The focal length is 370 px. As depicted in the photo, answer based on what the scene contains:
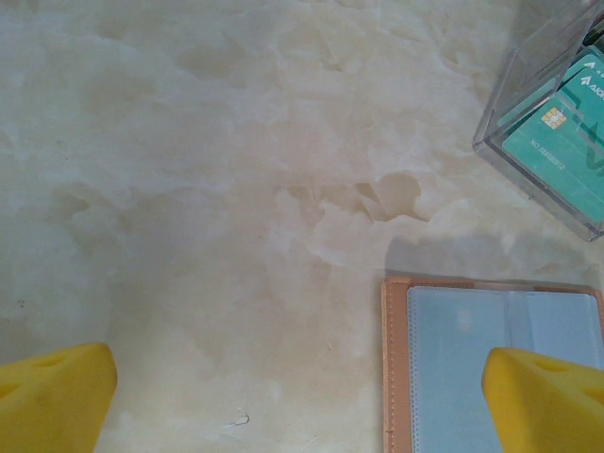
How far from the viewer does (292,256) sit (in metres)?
0.171

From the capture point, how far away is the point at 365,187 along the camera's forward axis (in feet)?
0.631

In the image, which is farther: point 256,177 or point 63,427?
point 256,177

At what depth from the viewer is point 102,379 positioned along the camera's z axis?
0.089 m

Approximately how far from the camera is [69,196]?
0.146 meters

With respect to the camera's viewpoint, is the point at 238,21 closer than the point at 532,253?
Yes

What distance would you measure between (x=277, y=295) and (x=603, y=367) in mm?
195

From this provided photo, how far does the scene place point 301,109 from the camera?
0.620 feet

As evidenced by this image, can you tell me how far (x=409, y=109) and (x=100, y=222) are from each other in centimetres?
17.1

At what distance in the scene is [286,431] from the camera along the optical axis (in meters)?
0.155

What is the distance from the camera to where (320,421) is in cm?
16.0

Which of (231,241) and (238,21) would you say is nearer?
(231,241)

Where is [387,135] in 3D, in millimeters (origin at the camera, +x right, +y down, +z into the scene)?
(50, -52, 204)

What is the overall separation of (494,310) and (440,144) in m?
0.097

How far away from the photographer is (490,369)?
0.091 m

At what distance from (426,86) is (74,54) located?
0.606 feet

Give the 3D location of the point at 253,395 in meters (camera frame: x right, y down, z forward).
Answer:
(-0.018, 0.069, 0.153)
